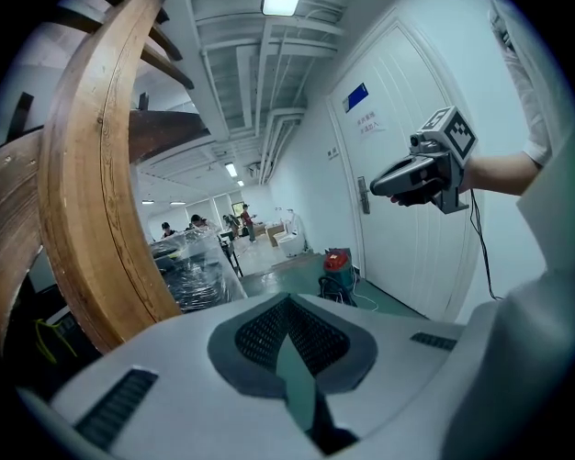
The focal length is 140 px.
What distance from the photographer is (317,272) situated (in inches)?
77.37

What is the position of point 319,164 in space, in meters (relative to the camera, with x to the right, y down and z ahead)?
(0.432, -0.889, 1.756)

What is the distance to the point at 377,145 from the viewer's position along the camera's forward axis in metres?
0.82

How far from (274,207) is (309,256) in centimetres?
280.0

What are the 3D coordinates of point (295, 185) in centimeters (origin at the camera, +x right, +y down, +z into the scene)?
(17.2, -97.5, 296.8)

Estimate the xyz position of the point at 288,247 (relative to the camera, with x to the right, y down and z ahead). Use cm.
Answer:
(3.4, 42.9, 337.9)

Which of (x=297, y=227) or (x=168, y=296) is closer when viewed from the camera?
(x=168, y=296)

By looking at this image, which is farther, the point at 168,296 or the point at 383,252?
the point at 383,252

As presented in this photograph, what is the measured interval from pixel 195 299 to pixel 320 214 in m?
2.04

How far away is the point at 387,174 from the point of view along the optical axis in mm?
187

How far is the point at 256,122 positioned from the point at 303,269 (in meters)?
2.29

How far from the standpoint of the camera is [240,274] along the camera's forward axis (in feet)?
8.96

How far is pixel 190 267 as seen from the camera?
611mm

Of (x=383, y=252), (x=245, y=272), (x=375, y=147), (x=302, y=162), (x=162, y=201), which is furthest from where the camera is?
(x=162, y=201)

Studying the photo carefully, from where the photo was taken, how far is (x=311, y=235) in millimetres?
2967

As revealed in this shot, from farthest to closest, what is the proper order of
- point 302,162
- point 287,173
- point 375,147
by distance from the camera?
point 287,173, point 302,162, point 375,147

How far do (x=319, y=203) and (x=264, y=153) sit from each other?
1797mm

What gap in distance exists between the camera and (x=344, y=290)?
3.946 ft

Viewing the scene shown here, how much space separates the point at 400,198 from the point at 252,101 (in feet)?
6.32

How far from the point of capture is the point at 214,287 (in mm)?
716

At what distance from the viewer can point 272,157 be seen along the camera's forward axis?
325.3 cm

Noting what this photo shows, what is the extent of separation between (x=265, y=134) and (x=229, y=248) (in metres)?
2.08

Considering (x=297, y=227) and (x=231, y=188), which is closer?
(x=297, y=227)
